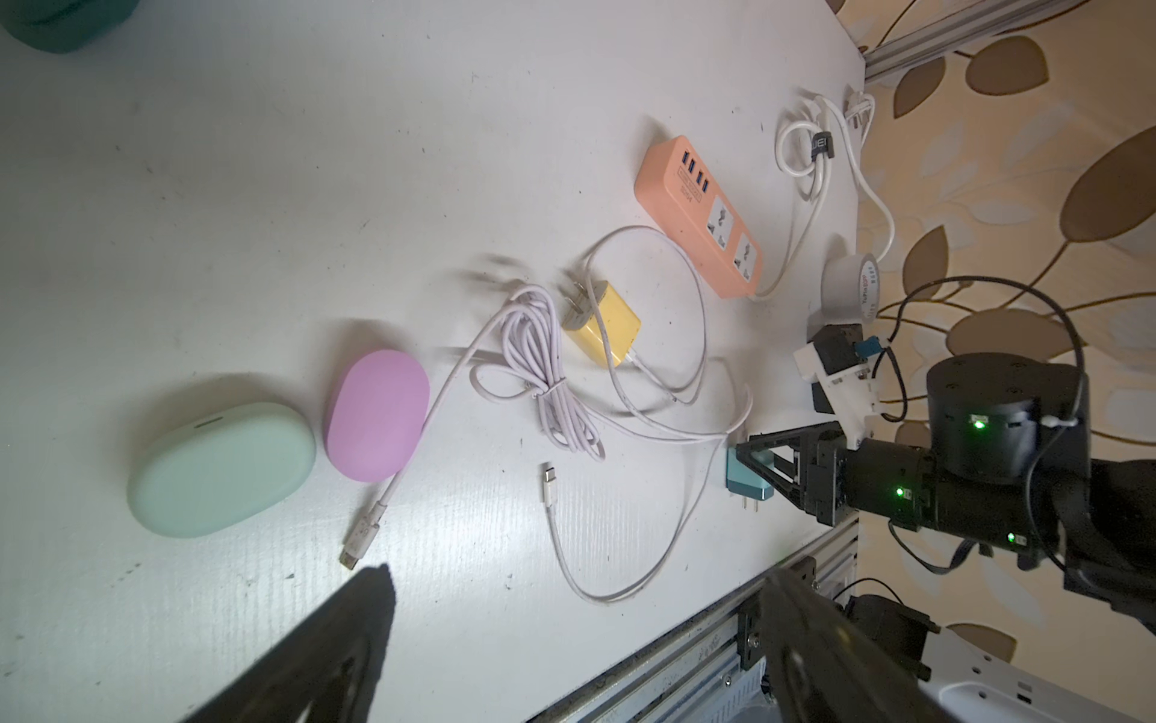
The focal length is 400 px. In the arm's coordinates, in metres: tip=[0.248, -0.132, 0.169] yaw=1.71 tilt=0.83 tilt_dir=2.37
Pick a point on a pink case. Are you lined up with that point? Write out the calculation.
Pink case: pixel (383, 395)
Going straight down, the gripper lands at: (397, 473)
Gap right in the picture ≈ -0.007 m
Gap up in the picture ≈ 0.035 m
Picture right, in the arm's axes = (cos(yaw), sin(yaw)) = (cos(1.71), sin(1.71)) = (-0.139, 0.990)
Picture up, in the arm's axes = (-sin(yaw), cos(yaw)) = (-0.990, -0.139)
Move = gap right · picture right + gap up · picture up = -0.007 · (-0.139, 0.990) + 0.035 · (-0.990, -0.139) = (-0.034, -0.012) m
New position = tip + move = (0.248, -0.132) + (-0.034, -0.012) = (0.214, -0.144) m
Distance to move = √((-0.034)² + (-0.012)²) = 0.036 m
Lined up (within 0.02 m)? 0.036 ≥ 0.02, so no
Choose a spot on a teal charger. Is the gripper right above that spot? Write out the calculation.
Teal charger: pixel (226, 465)
Going straight down, the gripper lands at: (397, 473)
Gap right in the picture ≈ -0.063 m
Gap up in the picture ≈ 0.013 m
Picture right, in the arm's axes = (cos(yaw), sin(yaw)) = (cos(1.71), sin(1.71)) = (-0.139, 0.990)
Picture up, in the arm's axes = (-sin(yaw), cos(yaw)) = (-0.990, -0.139)
Move = gap right · picture right + gap up · picture up = -0.063 · (-0.139, 0.990) + 0.013 · (-0.990, -0.139) = (-0.004, -0.064) m
New position = tip + move = (0.248, -0.132) + (-0.004, -0.064) = (0.244, -0.196) m
Distance to move = √((-0.004)² + (-0.064)²) = 0.064 m
Lined up (within 0.02 m)? 0.064 ≥ 0.02, so no
